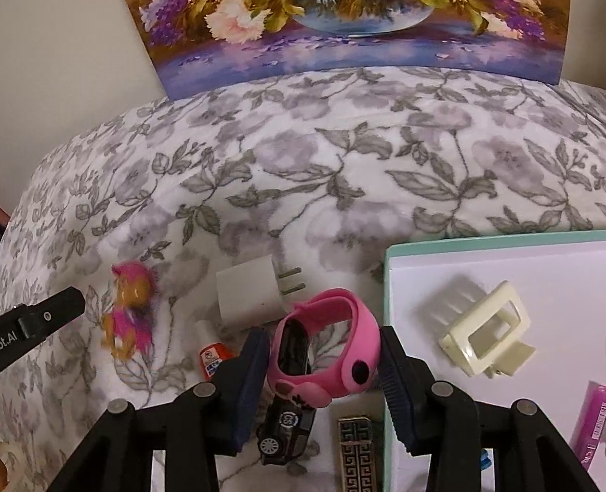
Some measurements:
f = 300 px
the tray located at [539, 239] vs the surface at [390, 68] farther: surface at [390, 68]
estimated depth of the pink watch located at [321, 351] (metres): 0.184
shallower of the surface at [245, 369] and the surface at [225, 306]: surface at [245, 369]
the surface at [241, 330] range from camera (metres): 0.203
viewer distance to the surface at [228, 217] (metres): 0.250
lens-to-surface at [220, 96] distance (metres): 0.361
